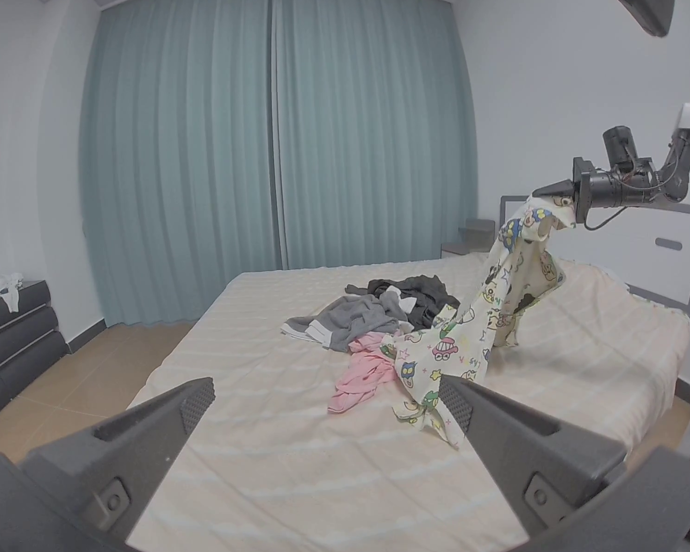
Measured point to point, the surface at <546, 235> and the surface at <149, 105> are 2.23 meters apart.
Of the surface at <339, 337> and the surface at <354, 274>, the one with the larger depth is the surface at <354, 274>.
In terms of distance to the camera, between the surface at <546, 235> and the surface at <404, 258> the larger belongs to the surface at <404, 258>.
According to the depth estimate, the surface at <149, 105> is 1.14 meters from the camera.
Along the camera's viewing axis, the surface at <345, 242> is 1.78 meters out.
